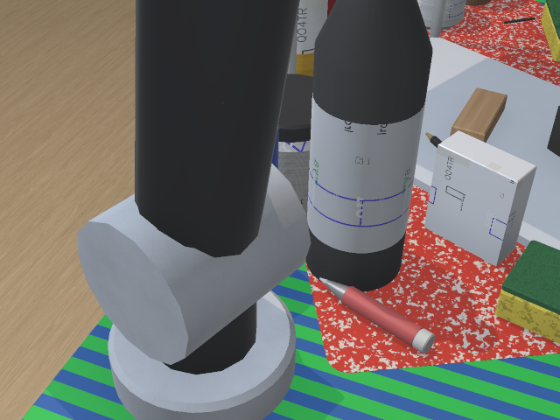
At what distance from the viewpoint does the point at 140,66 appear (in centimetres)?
34.9

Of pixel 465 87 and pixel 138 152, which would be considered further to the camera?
pixel 465 87

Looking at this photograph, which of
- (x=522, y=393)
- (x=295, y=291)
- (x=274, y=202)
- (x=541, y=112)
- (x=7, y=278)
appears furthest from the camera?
(x=7, y=278)

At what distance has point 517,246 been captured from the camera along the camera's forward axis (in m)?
0.628

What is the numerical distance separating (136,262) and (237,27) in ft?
0.492

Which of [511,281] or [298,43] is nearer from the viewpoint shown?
[511,281]

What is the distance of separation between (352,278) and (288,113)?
133mm

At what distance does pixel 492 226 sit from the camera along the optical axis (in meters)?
0.591

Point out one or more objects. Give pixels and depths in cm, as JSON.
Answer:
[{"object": "marker", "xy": [382, 316], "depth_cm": 54.7}]

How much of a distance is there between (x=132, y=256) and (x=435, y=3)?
0.597 m

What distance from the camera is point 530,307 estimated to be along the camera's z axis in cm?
54.2

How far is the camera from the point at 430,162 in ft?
2.315

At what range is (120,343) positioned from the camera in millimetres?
498

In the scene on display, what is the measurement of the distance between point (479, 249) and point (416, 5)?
22.4 cm

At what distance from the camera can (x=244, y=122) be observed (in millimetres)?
353

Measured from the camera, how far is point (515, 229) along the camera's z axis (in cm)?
60.2

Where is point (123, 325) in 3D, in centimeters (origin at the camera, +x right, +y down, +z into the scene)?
(-9.3, 6.9, 45.9)

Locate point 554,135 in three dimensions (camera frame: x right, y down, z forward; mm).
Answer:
(253, -69, 711)
